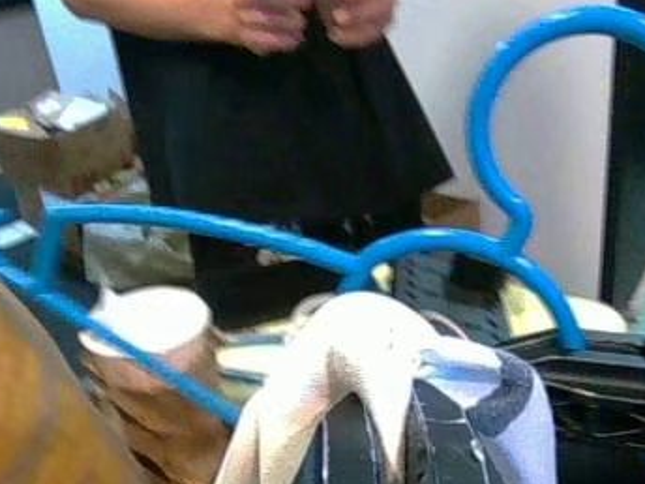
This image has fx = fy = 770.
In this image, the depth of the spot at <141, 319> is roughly 0.521 metres.
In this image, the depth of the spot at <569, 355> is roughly 0.195 metres.
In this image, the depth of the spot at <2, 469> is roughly 0.321 metres.
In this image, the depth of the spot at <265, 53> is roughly 0.851 metres.
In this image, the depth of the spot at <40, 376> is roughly 0.355 metres.
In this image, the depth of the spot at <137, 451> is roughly 0.501 metres.
